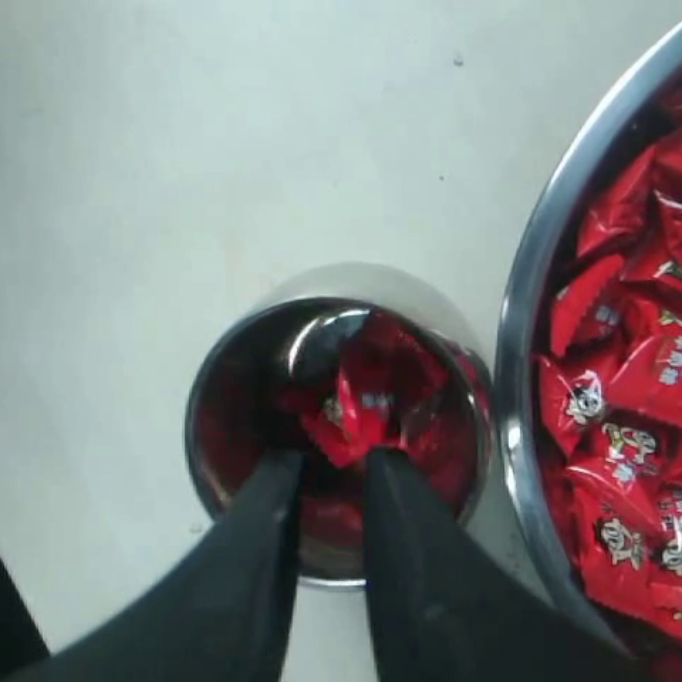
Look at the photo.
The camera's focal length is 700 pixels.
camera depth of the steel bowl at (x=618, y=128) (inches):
6.9
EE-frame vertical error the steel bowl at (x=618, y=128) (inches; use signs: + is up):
2.1
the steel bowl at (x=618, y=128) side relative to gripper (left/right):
right
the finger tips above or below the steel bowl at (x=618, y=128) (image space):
below
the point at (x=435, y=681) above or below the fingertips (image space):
below
